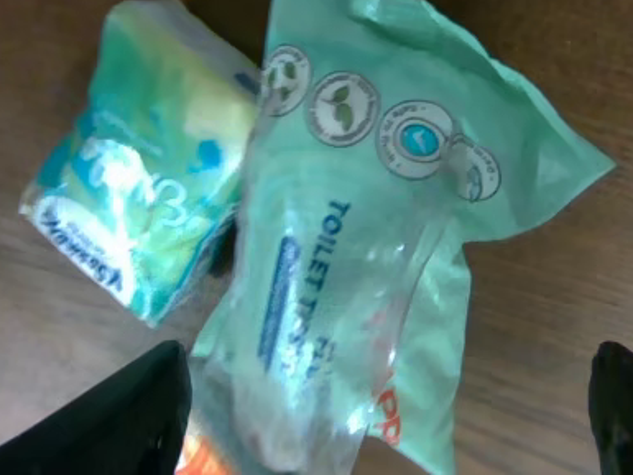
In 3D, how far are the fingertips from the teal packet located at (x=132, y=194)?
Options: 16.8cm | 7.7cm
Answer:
7.7cm
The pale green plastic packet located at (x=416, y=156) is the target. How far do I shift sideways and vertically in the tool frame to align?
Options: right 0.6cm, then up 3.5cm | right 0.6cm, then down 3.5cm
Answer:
right 0.6cm, then up 3.5cm
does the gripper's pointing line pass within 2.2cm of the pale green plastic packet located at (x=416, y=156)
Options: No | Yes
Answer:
No
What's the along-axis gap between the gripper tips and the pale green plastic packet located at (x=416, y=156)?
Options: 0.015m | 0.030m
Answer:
0.015m
